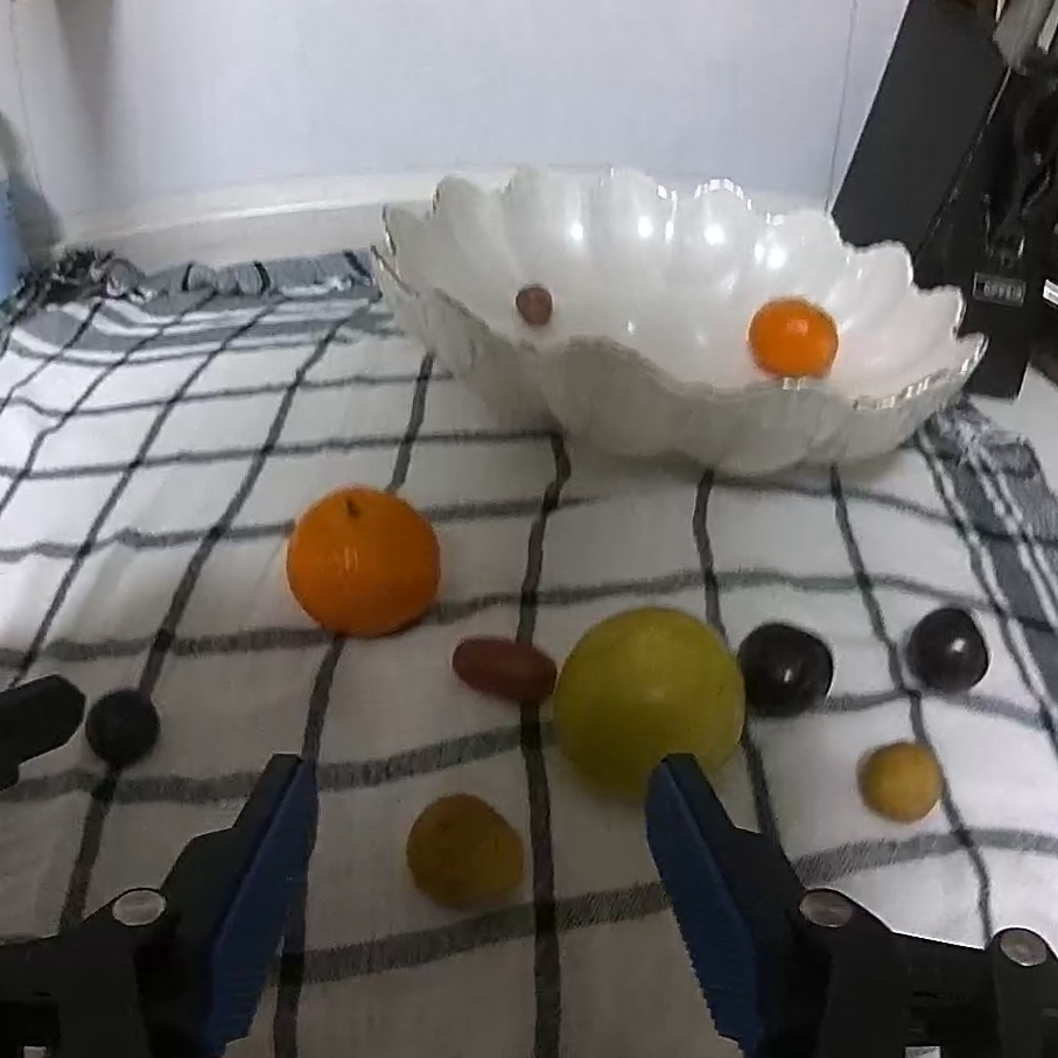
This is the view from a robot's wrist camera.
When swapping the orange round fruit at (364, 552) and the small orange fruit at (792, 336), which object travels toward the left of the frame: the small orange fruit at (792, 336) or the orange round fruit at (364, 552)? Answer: the small orange fruit
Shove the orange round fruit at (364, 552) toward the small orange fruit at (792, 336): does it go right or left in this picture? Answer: right
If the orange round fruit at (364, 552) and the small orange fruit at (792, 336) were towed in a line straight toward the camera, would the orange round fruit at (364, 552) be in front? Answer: yes
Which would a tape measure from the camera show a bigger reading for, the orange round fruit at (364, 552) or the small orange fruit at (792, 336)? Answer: the small orange fruit
